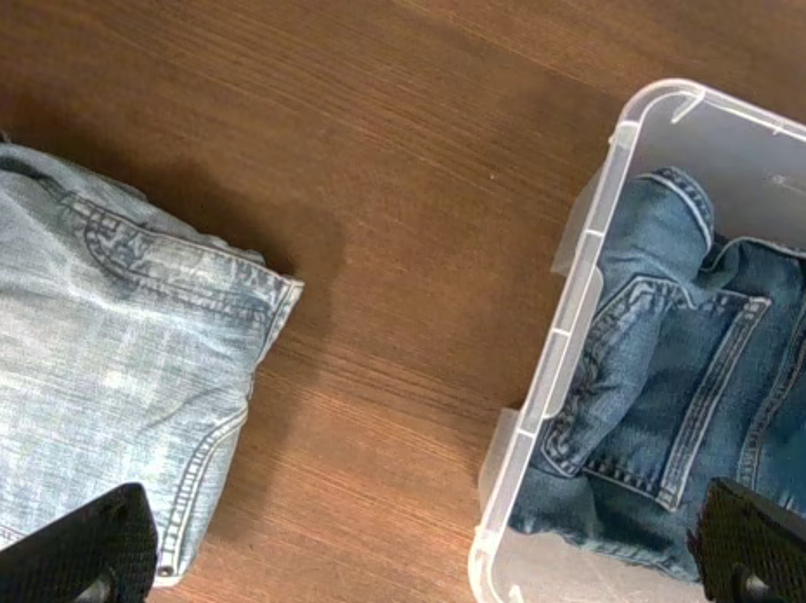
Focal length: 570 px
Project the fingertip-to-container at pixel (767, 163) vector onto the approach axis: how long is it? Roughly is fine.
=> 233 mm
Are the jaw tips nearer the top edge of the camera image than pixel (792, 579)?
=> yes
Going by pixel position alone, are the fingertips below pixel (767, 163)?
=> yes
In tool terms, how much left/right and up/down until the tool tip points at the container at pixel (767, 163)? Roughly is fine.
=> right 177 mm, up 13 mm
